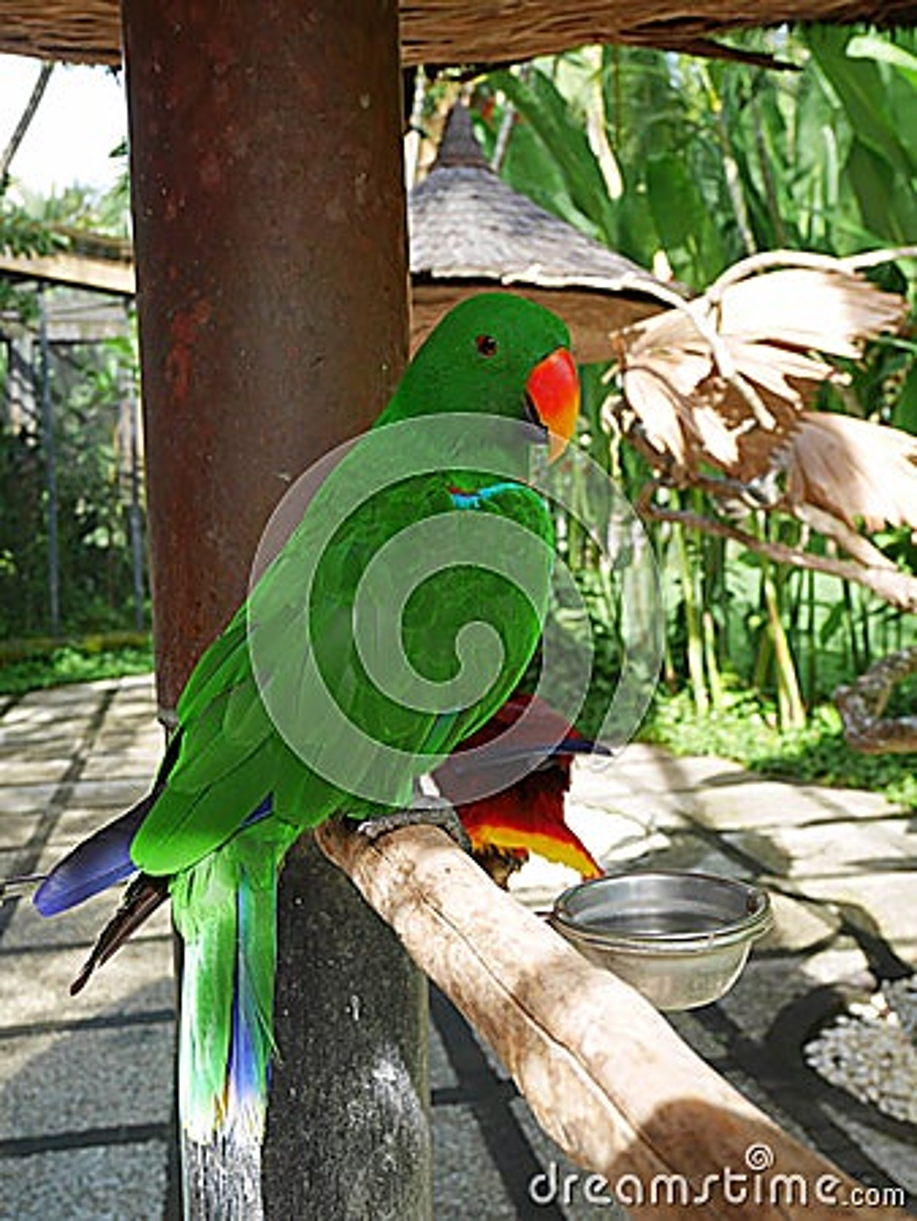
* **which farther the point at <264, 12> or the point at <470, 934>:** The point at <264, 12>
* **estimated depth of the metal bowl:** 107.7 cm
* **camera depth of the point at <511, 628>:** 104.1 cm
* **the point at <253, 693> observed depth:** 99.3 cm
